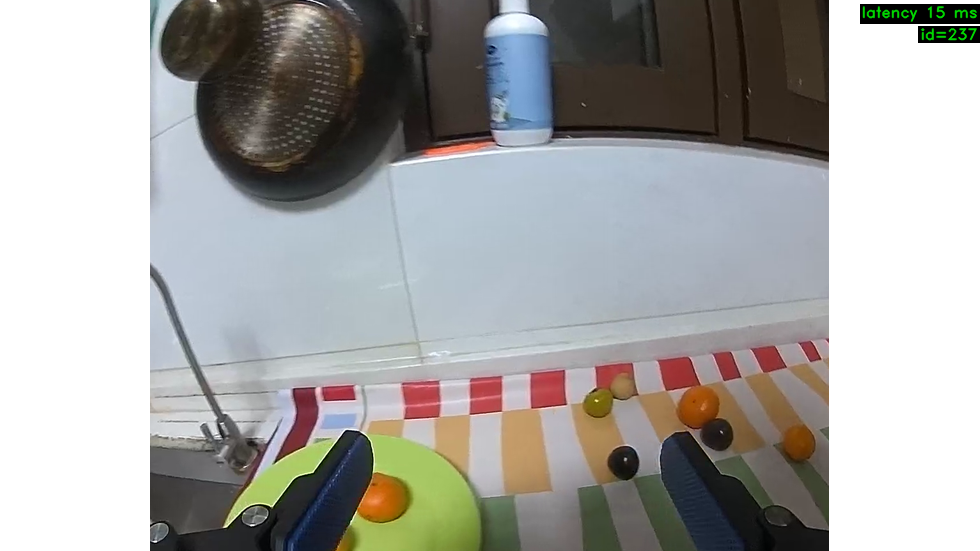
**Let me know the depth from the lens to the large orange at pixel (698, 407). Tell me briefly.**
Somewhere near 0.309 m.

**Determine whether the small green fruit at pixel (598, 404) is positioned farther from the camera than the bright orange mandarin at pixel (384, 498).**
yep

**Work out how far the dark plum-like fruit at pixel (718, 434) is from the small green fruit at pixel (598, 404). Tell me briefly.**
About 0.119 m.

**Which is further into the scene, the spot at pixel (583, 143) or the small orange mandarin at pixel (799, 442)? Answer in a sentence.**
The spot at pixel (583, 143) sits farther back.

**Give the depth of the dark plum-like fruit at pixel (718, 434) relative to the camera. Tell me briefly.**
0.282 m or so.

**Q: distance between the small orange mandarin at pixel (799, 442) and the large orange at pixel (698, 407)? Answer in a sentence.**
That's roughly 0.107 m.

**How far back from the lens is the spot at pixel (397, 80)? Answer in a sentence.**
Its depth is about 0.304 m.

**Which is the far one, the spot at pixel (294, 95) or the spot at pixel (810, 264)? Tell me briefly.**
The spot at pixel (810, 264), I'd say.

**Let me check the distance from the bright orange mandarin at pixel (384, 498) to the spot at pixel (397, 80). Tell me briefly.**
0.336 m or so.

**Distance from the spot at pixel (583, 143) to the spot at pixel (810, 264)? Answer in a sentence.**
It comes to 0.348 m.

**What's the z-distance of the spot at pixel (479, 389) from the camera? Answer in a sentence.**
I'd estimate 0.401 m.

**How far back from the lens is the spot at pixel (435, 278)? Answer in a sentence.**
The camera is 0.389 m from the spot at pixel (435, 278).

